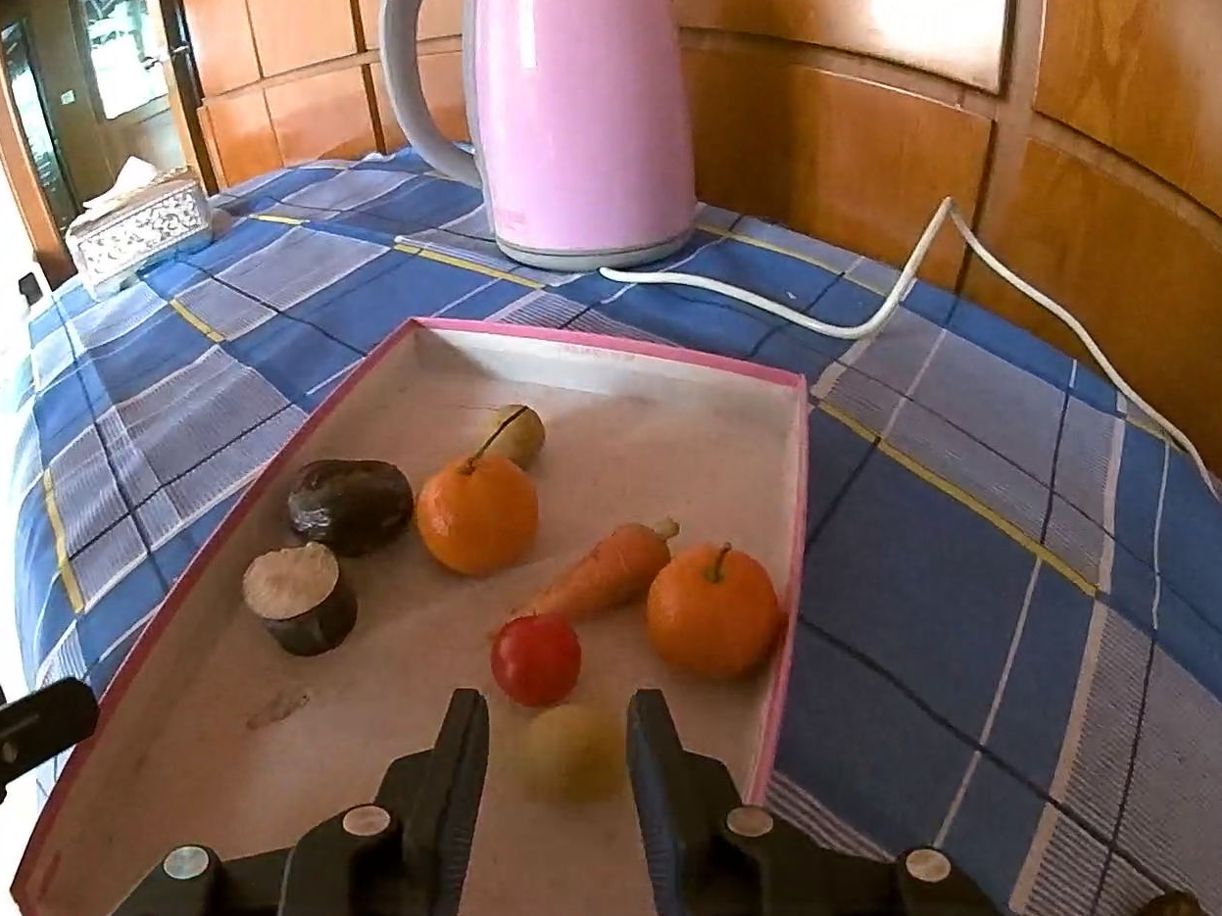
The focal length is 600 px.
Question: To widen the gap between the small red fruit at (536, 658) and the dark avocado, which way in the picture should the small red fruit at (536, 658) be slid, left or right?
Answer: right

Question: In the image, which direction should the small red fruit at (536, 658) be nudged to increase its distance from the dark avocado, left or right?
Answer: right

